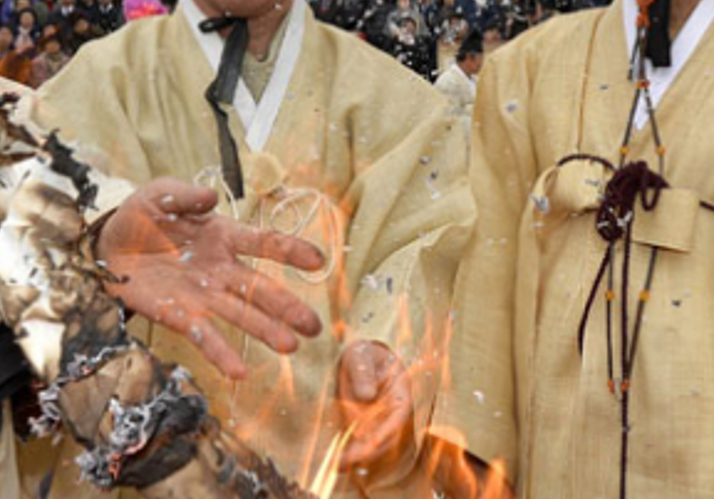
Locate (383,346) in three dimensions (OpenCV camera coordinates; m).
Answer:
(0.05, 0.19, 2.14)

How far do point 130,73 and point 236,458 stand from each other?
1.41 meters

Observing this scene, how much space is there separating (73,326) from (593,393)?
1457 mm

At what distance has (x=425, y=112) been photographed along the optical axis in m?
2.44

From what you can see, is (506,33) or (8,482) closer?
(8,482)

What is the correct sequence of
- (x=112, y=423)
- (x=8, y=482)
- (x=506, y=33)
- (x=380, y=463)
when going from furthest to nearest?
(x=506, y=33), (x=380, y=463), (x=8, y=482), (x=112, y=423)

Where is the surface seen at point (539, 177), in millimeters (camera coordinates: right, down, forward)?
(403, -162, 2443)

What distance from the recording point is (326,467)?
6.71 feet

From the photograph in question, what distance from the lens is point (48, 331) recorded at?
1064mm

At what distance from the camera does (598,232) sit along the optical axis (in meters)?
2.29

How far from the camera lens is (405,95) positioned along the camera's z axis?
2.44m

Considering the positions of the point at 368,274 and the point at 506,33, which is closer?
the point at 368,274

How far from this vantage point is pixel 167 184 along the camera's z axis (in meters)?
1.26

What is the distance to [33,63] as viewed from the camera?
5403mm

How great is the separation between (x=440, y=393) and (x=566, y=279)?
0.37 m

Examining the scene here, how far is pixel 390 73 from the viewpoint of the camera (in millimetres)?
2450

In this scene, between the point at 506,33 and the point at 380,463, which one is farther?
the point at 506,33

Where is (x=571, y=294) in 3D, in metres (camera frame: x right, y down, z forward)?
(0.45, 0.09, 2.33)

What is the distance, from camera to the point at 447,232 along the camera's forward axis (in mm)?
2334

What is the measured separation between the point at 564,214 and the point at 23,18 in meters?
5.99

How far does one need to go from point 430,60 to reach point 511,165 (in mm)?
5950

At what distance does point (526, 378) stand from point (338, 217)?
0.55 m

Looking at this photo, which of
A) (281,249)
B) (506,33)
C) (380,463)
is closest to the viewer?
(281,249)
